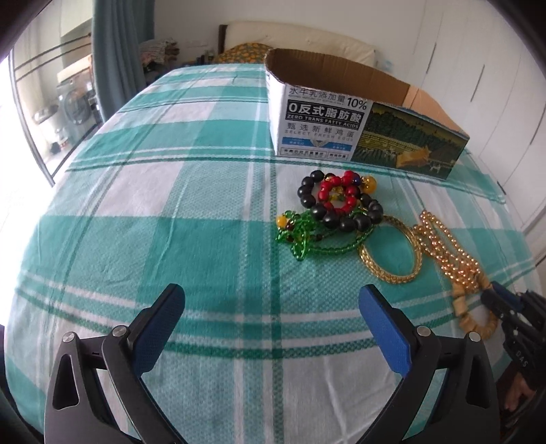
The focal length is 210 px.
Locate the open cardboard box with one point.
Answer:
(361, 133)

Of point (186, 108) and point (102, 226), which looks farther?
point (186, 108)

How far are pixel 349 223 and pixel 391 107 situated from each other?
134mm

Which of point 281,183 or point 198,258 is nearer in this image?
point 198,258

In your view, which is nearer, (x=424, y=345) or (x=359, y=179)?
(x=424, y=345)

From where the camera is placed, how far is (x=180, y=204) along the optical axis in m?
0.17

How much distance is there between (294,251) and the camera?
142 mm

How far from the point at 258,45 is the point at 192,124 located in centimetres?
204.5

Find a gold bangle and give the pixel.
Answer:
(391,253)

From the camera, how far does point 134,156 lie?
7.94 inches

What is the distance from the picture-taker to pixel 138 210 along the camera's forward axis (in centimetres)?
15.6

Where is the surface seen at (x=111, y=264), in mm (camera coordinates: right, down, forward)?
(-121, 29, 124)

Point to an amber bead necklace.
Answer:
(450,253)

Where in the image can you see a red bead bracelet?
(337, 193)

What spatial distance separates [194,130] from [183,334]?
0.768 ft

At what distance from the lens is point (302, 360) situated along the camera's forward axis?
0.10m

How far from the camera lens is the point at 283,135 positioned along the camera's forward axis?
0.20m

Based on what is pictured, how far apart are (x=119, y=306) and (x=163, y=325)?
2.31 inches

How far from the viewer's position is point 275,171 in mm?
200

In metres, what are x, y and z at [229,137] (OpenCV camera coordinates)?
(-0.049, -0.105, 0.232)

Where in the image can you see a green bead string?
(299, 235)

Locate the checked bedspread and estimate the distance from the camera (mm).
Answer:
[190, 211], 161 mm

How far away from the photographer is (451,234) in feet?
0.57
